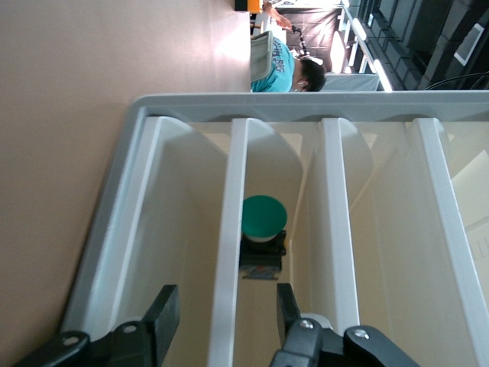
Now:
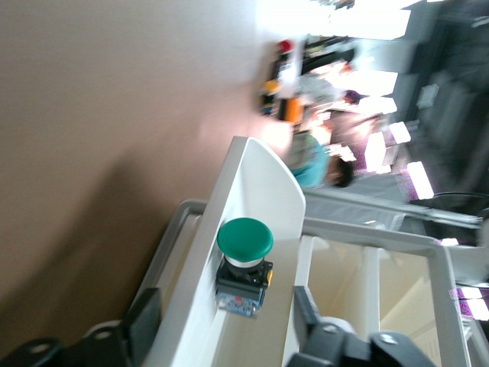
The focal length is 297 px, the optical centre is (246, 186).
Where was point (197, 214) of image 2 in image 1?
[158, 116]
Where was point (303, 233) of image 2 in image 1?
[322, 115]
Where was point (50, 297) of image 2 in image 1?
out of view
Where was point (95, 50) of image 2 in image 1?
out of view
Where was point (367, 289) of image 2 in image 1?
[432, 175]
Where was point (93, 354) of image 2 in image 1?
on the gripper
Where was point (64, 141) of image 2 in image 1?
out of view
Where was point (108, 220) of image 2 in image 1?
out of view
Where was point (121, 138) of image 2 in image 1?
out of view
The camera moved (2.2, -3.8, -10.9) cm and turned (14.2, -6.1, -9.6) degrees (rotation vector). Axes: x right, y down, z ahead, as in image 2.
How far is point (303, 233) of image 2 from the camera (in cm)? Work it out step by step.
Match in image 1: (322, 115)
Lens distortion: small
Without the rotation = (322, 115) rotated by (-14.2, 6.1, 9.6) degrees = (359, 205)
Parallax in x = 359 - 303 = 56 px
Pixels from centre = 359 - 246 = 113 px
Depth = (focal length * move right - pixels from centre * move ahead) / parallax = (297 * 2.2 - 113 * (-10.9)) / 56 = (653.4 - (-1231.7)) / 56 = 1885.1 / 56 = 33.7 cm
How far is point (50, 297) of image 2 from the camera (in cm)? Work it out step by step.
Match in image 1: out of view, so can't triangulate
Estimated depth ≈ 18.2 cm
